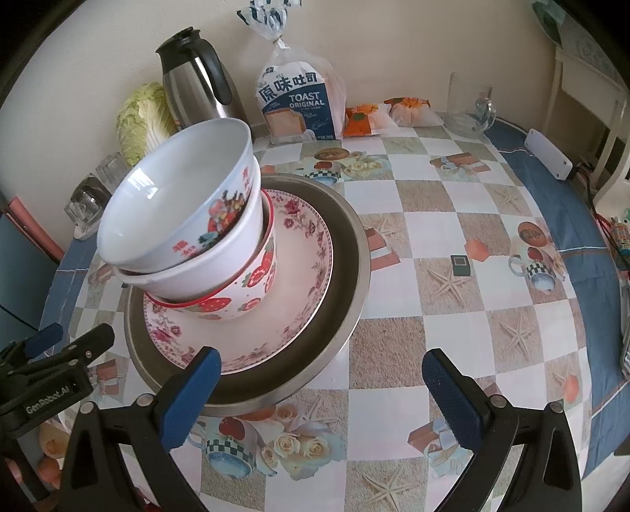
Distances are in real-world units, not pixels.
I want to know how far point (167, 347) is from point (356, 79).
0.540 metres.

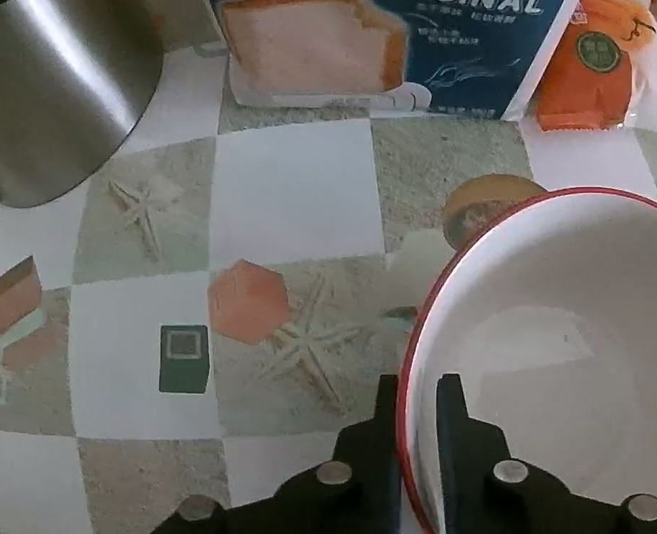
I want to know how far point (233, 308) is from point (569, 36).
0.179 metres.

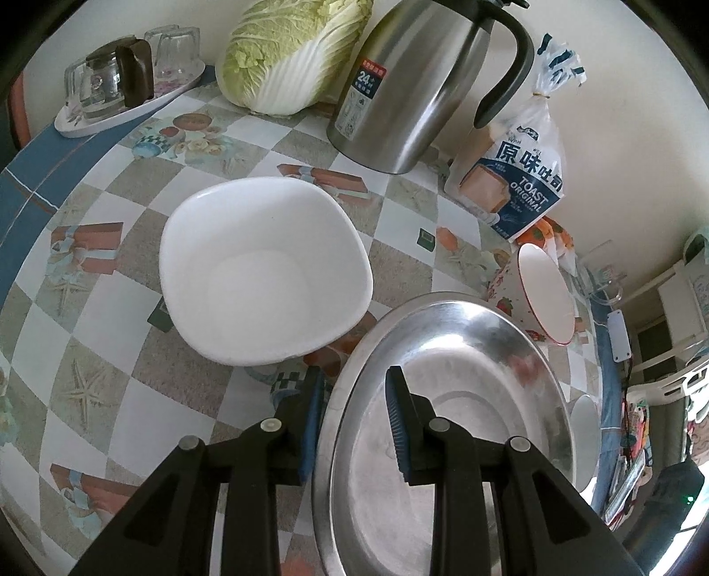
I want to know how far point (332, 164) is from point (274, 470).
0.287 metres.

